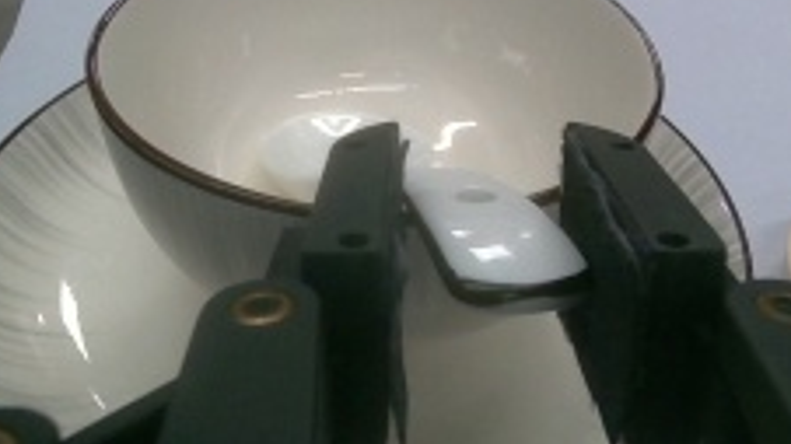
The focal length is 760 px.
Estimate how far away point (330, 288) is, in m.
0.074
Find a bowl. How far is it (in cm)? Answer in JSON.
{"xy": [351, 26], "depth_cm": 20.2}
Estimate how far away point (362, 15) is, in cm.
20.2
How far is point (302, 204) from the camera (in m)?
0.105
